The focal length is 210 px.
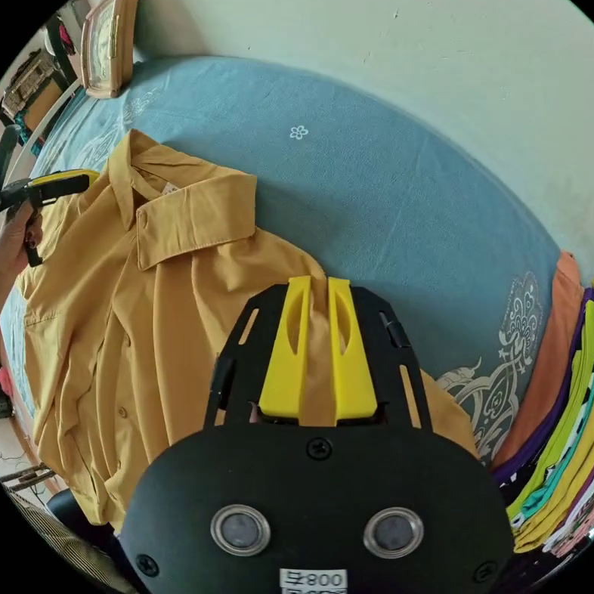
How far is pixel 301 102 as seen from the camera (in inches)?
8.44

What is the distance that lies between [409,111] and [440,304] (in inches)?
11.18

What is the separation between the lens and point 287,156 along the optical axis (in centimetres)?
20.9

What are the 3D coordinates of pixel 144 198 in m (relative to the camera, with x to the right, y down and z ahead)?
(-0.191, -0.117, 0.207)

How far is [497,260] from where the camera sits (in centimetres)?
18.8

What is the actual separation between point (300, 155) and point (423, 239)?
168mm

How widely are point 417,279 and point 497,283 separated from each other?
126 mm

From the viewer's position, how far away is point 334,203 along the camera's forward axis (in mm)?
202

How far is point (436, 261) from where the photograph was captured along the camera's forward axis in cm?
19.2

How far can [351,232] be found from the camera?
0.199m

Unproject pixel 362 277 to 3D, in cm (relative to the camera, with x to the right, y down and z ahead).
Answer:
(6.3, -1.8, 19.6)

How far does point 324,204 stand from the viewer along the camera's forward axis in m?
0.202

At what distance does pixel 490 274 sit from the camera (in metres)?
0.188

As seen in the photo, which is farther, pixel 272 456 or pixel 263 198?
pixel 263 198

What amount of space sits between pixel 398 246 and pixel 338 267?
68mm

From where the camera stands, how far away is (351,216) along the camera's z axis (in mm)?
200

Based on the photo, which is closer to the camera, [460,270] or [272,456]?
[272,456]

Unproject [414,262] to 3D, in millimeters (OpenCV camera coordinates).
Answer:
(121, -35, 194)

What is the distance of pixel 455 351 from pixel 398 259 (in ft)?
0.403

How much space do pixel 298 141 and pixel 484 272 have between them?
276mm
